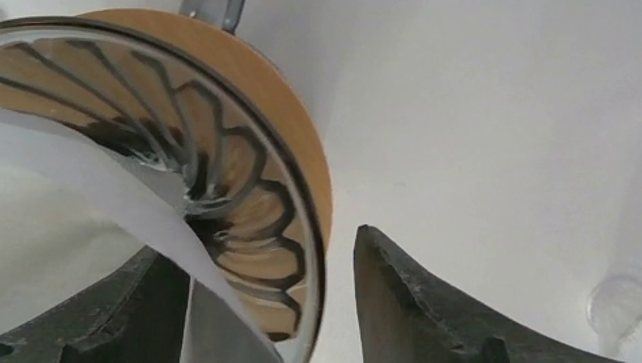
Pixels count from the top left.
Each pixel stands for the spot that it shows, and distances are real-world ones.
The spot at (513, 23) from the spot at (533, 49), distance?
Close to 1.6 centimetres.

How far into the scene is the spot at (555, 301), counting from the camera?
It's roughly 31.2 centimetres from the lens.

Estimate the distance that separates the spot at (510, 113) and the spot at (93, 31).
The distance is about 21.8 centimetres.

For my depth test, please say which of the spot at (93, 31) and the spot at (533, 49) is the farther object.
The spot at (533, 49), it's more distant.

